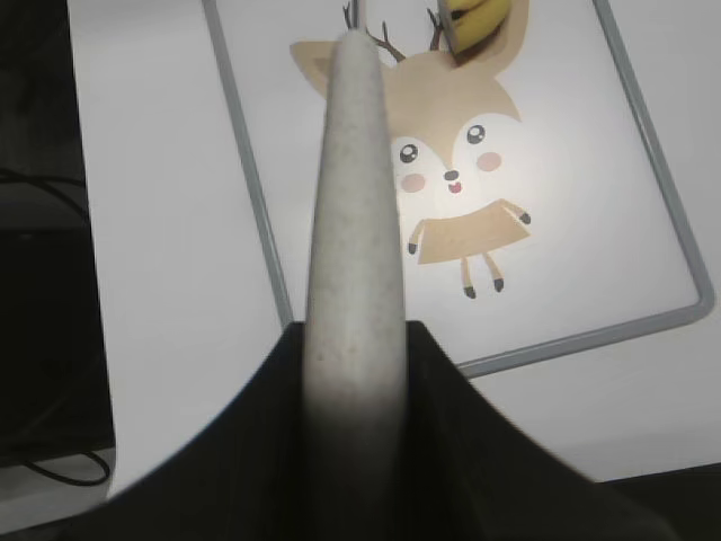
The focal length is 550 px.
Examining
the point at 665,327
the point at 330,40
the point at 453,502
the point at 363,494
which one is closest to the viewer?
the point at 453,502

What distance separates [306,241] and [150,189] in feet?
0.332

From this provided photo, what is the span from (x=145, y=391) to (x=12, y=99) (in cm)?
101.4

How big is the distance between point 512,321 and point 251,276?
145 millimetres

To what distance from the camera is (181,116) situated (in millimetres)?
331

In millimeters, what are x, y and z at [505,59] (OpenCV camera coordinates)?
(79, -106, 309)

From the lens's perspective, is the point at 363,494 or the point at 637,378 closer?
the point at 363,494

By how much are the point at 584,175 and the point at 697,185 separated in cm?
5.8

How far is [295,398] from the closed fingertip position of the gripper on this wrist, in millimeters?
34

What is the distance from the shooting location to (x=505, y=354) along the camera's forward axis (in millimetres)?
287

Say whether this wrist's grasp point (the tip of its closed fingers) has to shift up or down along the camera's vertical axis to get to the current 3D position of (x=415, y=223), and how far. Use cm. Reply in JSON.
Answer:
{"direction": "up", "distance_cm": 3.9}

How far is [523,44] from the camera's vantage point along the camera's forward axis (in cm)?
30.8

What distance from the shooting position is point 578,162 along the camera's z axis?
0.970 feet

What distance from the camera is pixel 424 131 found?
30.8 centimetres

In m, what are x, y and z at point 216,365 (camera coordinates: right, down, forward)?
(-0.081, 0.065, 0.311)

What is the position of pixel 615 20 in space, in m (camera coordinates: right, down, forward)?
(0.139, -0.125, 0.305)

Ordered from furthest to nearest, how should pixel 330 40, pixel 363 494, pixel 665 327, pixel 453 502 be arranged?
pixel 330 40 > pixel 665 327 > pixel 363 494 > pixel 453 502

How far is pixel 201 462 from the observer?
0.070m

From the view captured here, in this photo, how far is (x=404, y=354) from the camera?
9.3 cm

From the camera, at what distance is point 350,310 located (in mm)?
89

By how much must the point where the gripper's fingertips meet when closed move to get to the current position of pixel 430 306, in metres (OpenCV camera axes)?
(0.038, 0.005, 0.174)

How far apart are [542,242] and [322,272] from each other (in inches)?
8.79

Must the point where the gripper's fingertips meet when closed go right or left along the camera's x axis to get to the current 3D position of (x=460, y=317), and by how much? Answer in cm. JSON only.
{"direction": "right", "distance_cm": 5.3}

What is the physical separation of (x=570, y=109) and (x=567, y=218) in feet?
0.195

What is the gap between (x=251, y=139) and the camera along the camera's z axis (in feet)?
1.054

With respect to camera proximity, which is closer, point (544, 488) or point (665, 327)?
point (544, 488)

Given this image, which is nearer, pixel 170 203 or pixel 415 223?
pixel 415 223
